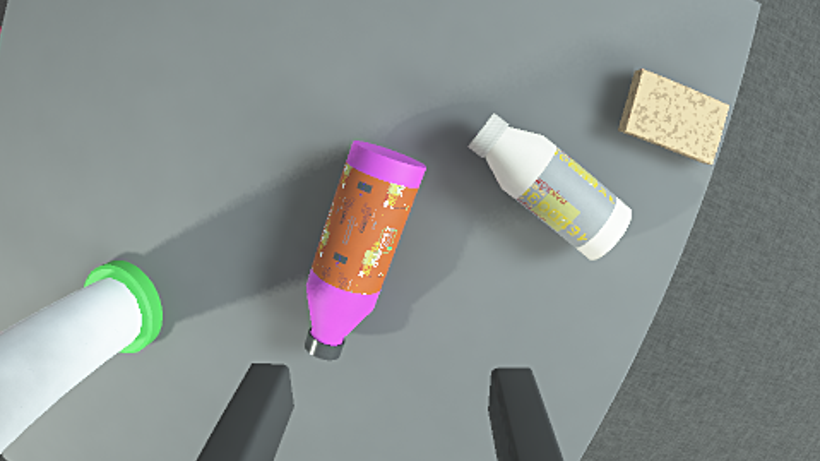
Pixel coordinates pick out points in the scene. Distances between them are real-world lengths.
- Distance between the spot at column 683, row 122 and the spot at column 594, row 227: 108 mm
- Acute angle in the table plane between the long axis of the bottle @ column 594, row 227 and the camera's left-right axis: 36°
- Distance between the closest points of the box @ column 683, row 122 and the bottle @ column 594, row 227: 41 mm
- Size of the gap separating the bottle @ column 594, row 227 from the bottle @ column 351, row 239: 32 mm
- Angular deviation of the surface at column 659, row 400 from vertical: 90°
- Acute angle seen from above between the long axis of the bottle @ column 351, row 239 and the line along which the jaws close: 70°
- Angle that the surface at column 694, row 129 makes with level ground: 0°
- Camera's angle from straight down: 14°
